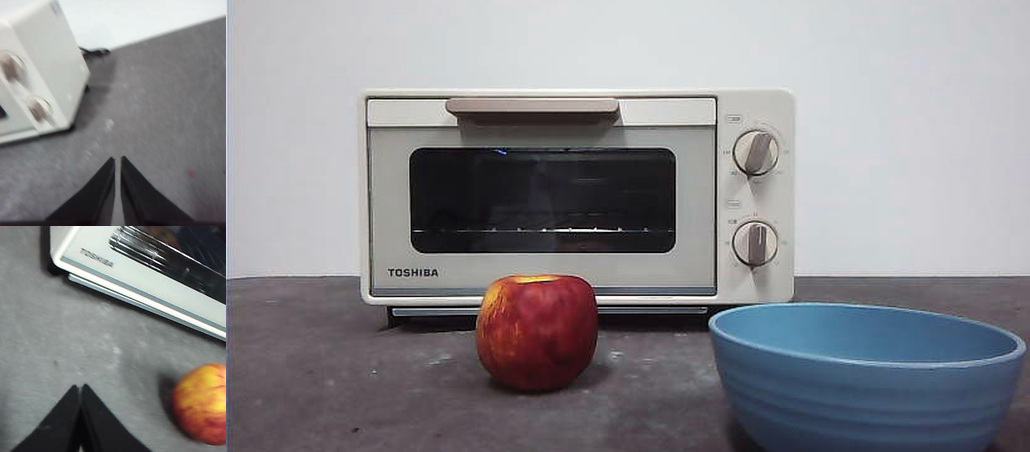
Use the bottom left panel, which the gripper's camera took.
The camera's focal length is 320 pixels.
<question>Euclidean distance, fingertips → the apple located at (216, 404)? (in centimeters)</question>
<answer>About 20.5 centimeters straight-line.</answer>
